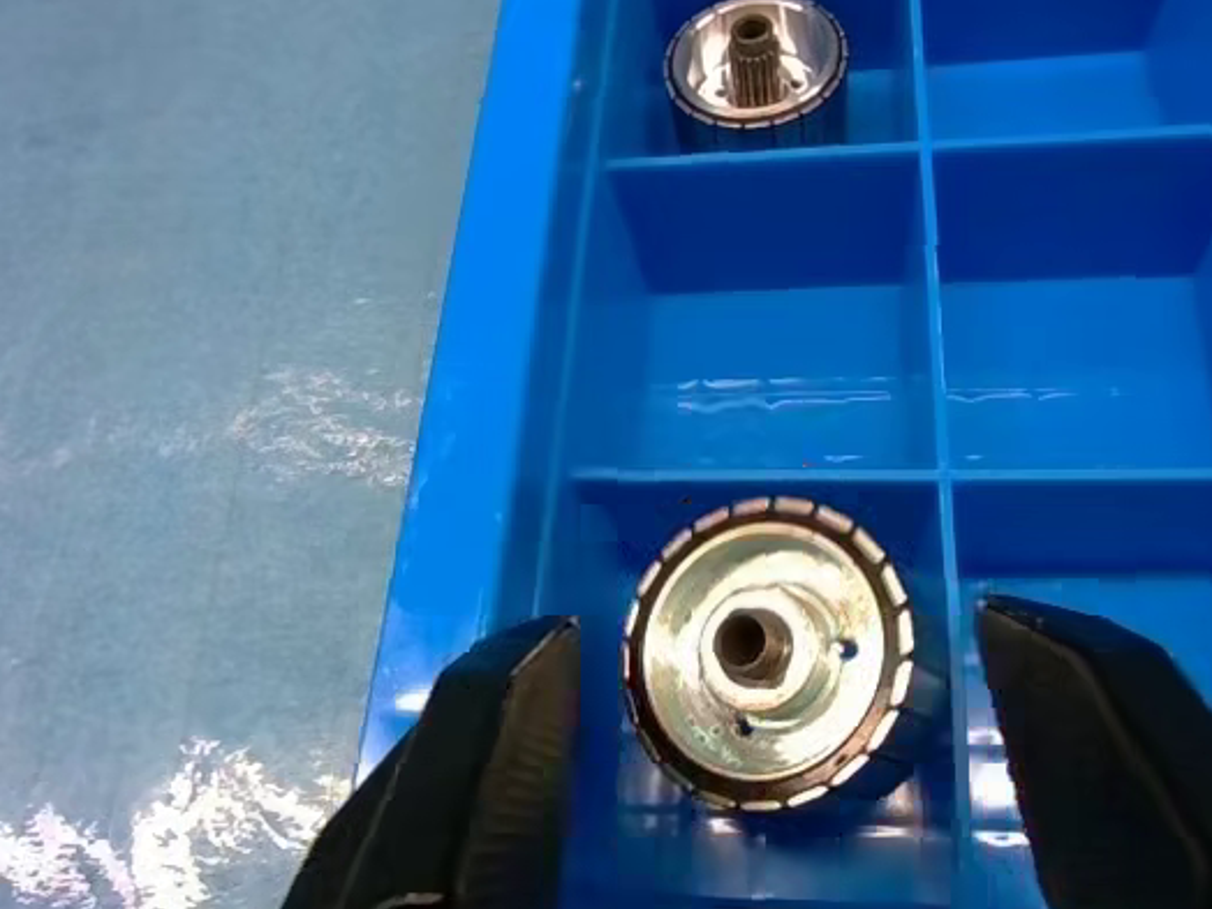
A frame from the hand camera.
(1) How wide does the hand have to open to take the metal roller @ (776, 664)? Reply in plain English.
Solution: The width across the metal roller @ (776, 664) works out to 4 centimetres.
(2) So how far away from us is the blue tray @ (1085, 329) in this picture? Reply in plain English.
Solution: The range from the camera to the blue tray @ (1085, 329) is 16 centimetres.
